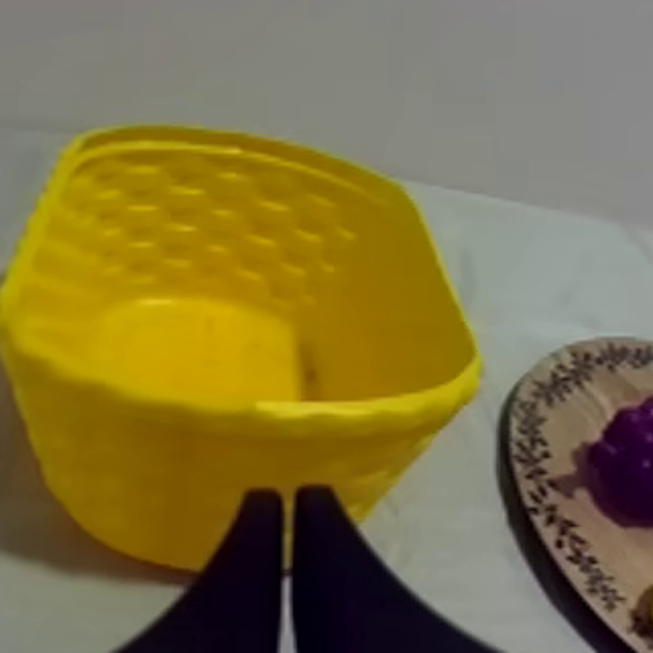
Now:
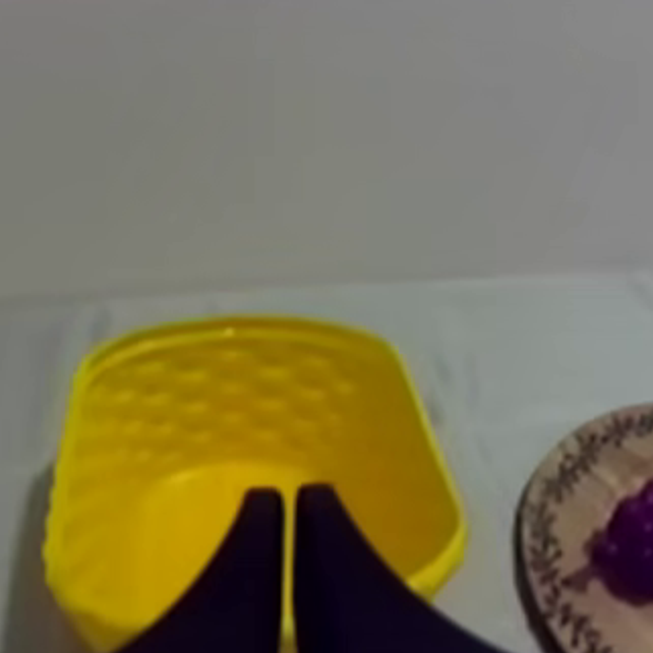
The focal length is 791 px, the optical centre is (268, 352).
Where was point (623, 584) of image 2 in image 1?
[610, 501]
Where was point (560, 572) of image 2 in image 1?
[546, 473]
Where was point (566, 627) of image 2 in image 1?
[550, 527]
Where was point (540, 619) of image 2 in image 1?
[523, 513]
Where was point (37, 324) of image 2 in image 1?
[20, 147]
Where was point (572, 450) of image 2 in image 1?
[565, 362]
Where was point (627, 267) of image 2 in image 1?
[630, 222]
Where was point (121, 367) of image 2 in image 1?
[113, 159]
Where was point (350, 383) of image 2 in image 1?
[354, 229]
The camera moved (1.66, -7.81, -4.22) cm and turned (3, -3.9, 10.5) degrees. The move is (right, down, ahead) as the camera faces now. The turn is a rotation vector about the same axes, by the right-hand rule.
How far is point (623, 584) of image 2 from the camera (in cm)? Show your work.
Same point in image 1: (610, 501)
Lens distortion: too large to triangulate
Depth by eye ≈ 43.8 cm
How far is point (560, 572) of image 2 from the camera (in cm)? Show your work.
Same point in image 1: (546, 473)
Lens distortion: too large to triangulate
Depth by eye ≈ 44.8 cm
